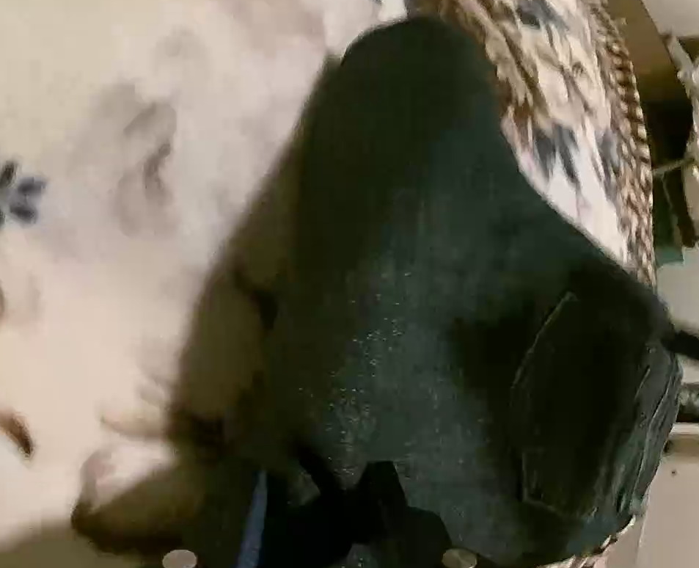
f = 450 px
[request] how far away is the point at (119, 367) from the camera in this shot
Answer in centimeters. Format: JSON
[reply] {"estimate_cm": 12.1}
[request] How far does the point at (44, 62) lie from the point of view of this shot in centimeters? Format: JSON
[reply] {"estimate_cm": 9.7}
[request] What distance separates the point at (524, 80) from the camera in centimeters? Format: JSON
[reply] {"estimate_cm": 25.9}
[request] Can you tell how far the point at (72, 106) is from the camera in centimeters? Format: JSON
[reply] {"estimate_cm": 10.6}
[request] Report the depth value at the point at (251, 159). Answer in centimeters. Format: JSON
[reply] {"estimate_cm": 14.1}
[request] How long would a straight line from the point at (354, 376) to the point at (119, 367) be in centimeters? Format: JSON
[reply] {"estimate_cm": 7.2}
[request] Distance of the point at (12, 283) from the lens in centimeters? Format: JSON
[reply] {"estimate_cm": 10.3}
